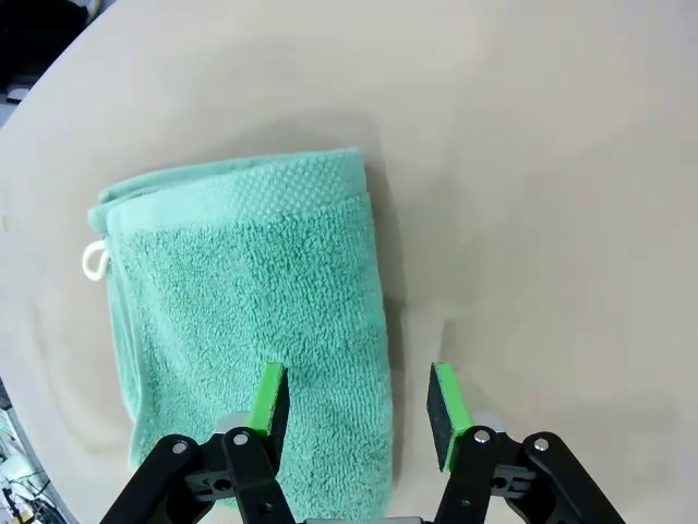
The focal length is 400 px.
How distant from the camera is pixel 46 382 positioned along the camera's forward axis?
354 mm

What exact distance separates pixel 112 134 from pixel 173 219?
11.7 centimetres

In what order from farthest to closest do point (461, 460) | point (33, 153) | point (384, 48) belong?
point (33, 153) > point (384, 48) > point (461, 460)

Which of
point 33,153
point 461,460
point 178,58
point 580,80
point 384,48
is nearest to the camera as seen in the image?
point 461,460

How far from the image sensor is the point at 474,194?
0.471 feet

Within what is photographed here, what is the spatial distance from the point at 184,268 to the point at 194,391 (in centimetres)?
6.4

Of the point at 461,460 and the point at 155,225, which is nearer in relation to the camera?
the point at 461,460

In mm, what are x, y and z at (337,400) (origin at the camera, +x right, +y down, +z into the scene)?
(-5, 50, 147)

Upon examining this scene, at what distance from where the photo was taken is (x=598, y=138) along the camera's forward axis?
12.0 cm

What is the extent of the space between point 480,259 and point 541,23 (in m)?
0.097

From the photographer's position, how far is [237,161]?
16.6 centimetres

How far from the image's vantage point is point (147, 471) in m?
0.084

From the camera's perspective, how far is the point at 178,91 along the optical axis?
0.182 metres

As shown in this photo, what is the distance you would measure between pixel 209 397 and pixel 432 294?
11.3 cm

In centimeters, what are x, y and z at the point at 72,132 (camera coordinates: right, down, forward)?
(-20.2, -10.0, 22.5)

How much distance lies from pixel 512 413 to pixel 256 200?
0.459ft

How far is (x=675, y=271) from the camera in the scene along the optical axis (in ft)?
0.389

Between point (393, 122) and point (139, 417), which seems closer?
point (393, 122)

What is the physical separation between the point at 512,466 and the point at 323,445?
8.6cm

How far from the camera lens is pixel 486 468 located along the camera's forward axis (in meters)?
0.084

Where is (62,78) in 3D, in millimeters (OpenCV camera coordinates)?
(-221, -148, 220)

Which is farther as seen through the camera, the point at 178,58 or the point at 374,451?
the point at 178,58

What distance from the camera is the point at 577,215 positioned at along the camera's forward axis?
5.13 inches
